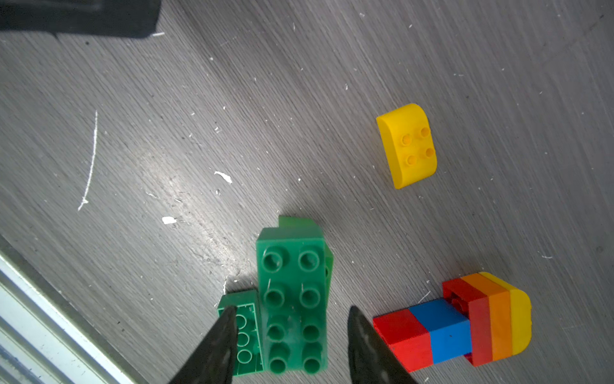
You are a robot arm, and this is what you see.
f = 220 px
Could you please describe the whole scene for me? Colourful toy building bricks sit on a dark, scratched surface, seen from above. Green bricks are near the bottom centre by the black gripper fingers, a yellow curved brick lies by itself to the upper right, and a group of red, blue, orange and yellow bricks is at the lower right. Part of a dark object shows at the top left, and a pale ridged strip runs along the lower left.
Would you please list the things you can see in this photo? I can see green, yellow, red, blue and orange toy bricks, a scuffed dark surface, black gripper fingers, a dark object at the top left and a pale ridged strip at the lower left.
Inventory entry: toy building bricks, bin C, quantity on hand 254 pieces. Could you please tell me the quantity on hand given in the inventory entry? 254 pieces
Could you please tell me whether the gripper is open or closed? The gripper's fingers are apart, so it looks open.
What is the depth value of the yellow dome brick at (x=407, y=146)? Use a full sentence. The yellow dome brick at (x=407, y=146) lies at roughly 17.3 centimetres from the camera.
